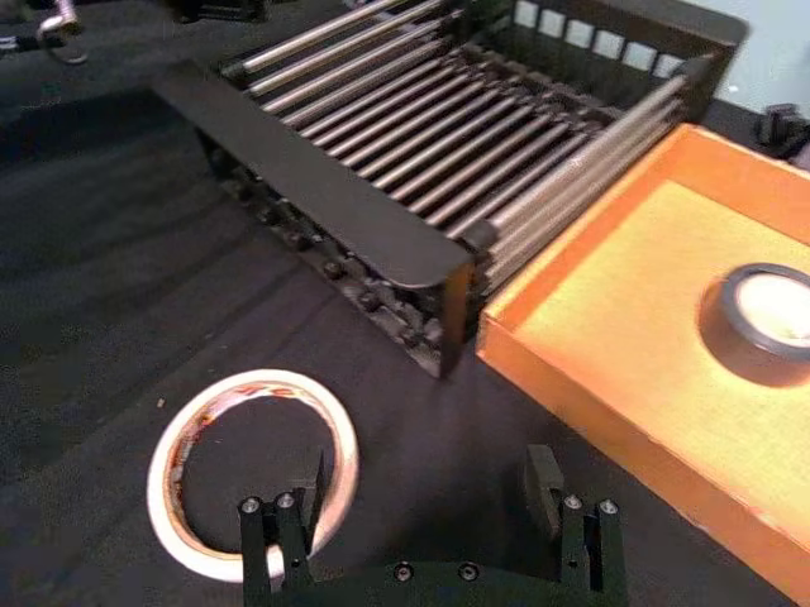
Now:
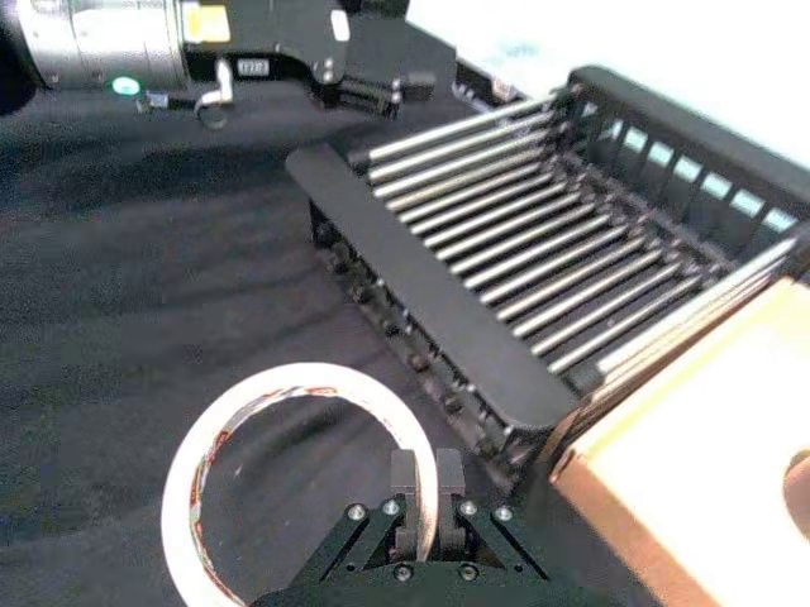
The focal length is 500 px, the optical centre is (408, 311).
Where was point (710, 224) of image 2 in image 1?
[612, 87]
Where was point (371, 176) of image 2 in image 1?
[253, 88]
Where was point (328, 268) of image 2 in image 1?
[234, 197]
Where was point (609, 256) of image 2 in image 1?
[519, 135]
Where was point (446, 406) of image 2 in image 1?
[364, 305]
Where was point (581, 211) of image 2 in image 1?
[487, 97]
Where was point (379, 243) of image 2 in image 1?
[257, 144]
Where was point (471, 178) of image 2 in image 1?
[368, 82]
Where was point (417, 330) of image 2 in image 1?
[325, 237]
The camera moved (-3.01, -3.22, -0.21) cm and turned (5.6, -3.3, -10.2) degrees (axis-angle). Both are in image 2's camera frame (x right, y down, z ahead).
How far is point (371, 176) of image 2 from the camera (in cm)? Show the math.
Match in image 1: (253, 88)
Lens distortion: small
With the camera's turn undone = (253, 88) rotated by (-5.6, 3.3, 10.2) degrees = (325, 127)
Parallax in y = 127 - 176 = -49 px
Pixels from centre = 127 - 311 = -184 px
Depth = (focal length * move down - pixels from centre * move ahead) / parallax = (500 * (-3.22) - (-184) * (-0.21)) / (-49) = (-1610 - 38.64) / (-49) = -1648.64 / (-49) = 33.6 cm
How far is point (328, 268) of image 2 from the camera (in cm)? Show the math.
Match in image 1: (234, 197)
Lens distortion: small
With the camera's turn undone = (234, 197) rotated by (-5.6, 3.3, 10.2) degrees = (286, 223)
Parallax in y = 223 - 268 = -45 px
Pixels from centre = 223 - 311 = -88 px
Depth = (focal length * move down - pixels from centre * move ahead) / parallax = (500 * (-3.22) - (-88) * (-0.21)) / (-45) = (-1610 - 18.48) / (-45) = -1628.48 / (-45) = 36.2 cm
